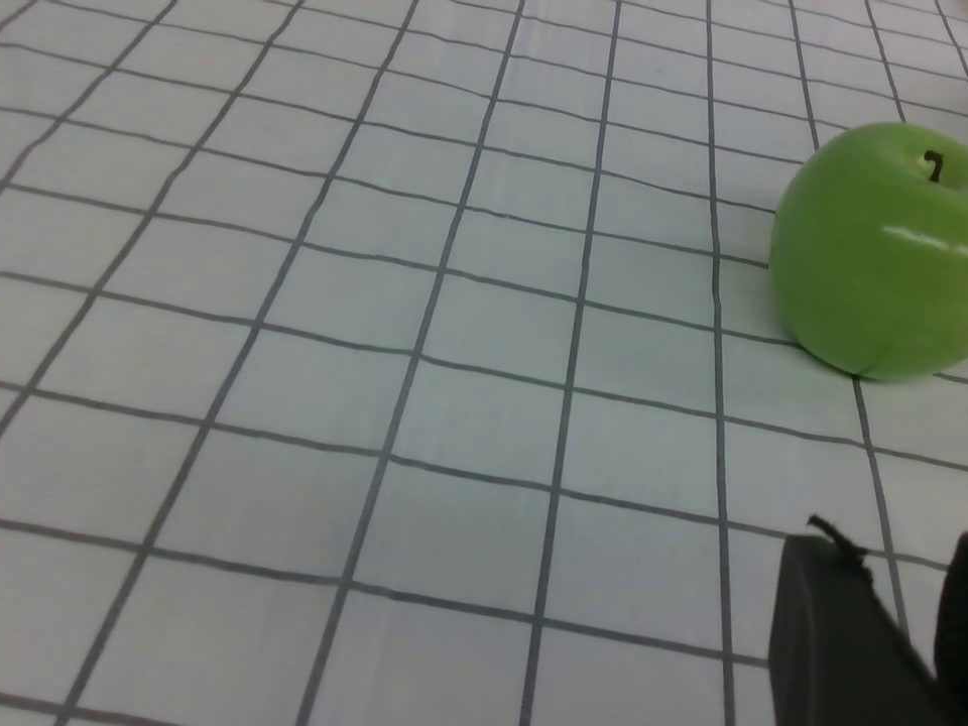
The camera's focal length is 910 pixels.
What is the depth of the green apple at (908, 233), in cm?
27.6
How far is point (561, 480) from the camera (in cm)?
25.1
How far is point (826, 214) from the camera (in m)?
0.271
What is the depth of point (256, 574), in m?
0.217
